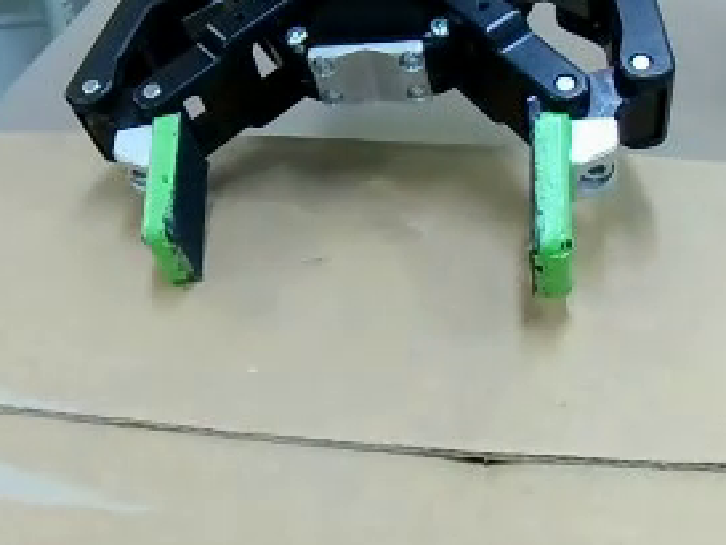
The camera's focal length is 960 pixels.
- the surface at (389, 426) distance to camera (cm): 20
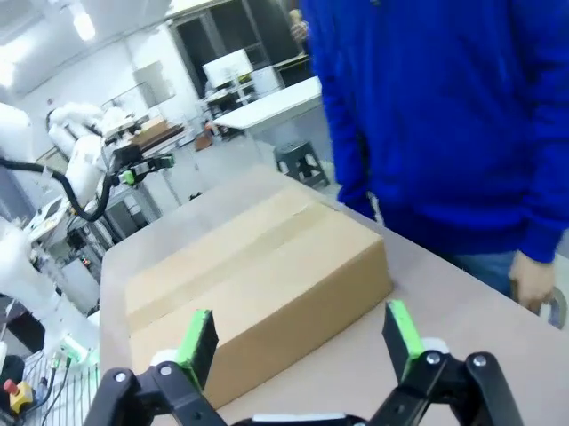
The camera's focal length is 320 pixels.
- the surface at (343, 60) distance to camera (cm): 48
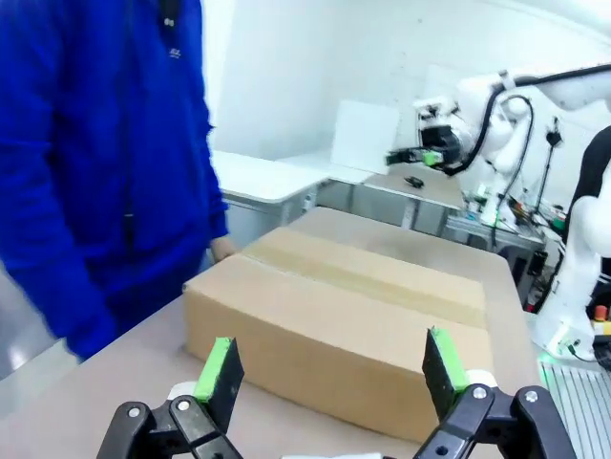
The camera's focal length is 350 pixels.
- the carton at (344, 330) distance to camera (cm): 35
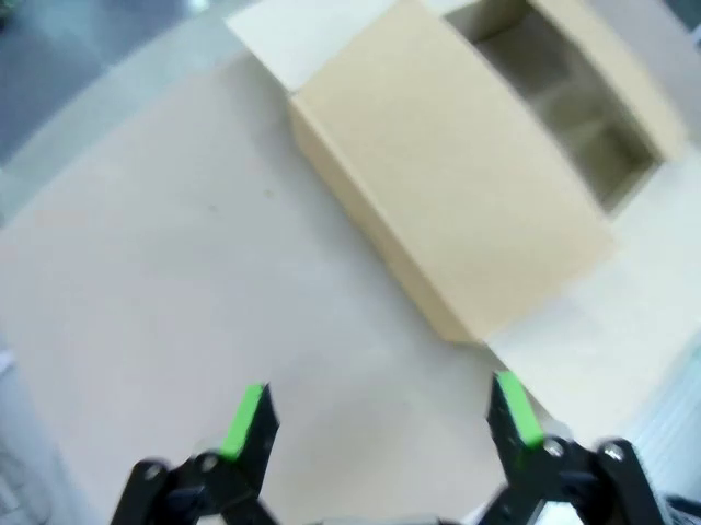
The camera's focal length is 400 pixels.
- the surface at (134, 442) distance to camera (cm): 35
